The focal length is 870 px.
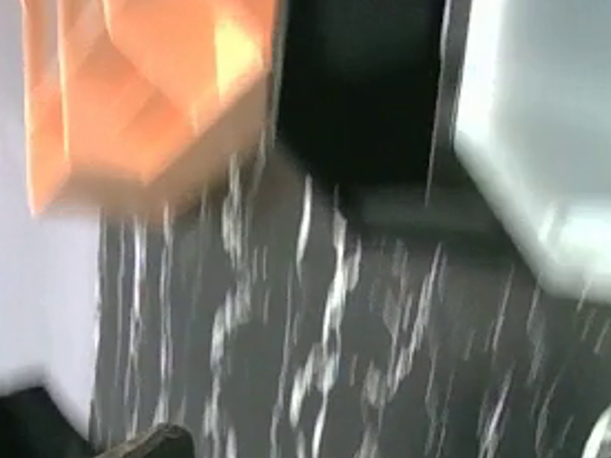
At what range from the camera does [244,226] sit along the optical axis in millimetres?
541

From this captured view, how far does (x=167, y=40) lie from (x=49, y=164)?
0.461ft

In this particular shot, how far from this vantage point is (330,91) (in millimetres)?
357

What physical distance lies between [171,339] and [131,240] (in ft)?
0.369

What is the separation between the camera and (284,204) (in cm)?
49.9

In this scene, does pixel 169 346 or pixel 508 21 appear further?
pixel 169 346

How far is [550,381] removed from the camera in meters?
0.310

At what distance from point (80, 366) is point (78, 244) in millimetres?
107

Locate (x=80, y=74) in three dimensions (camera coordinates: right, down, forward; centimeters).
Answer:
(-13.0, -8.9, 55.8)

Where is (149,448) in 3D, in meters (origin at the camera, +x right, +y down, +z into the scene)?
(-0.022, 0.032, 0.129)

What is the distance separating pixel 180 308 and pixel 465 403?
30.6cm

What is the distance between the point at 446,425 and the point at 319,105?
0.141 m

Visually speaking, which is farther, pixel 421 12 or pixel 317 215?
pixel 317 215

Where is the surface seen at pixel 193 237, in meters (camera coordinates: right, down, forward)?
(-0.073, 0.007, 0.606)

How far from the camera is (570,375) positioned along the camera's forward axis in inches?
11.88

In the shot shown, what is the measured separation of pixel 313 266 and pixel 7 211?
0.395m

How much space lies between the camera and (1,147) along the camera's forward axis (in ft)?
2.535

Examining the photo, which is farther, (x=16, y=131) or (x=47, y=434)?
(x=16, y=131)

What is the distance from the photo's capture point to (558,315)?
310 mm

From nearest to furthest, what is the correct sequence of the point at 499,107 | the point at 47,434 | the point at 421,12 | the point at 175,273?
the point at 499,107
the point at 421,12
the point at 47,434
the point at 175,273

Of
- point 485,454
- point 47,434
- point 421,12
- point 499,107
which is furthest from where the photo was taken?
point 47,434

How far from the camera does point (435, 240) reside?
0.379 meters

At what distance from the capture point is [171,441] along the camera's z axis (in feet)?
0.436
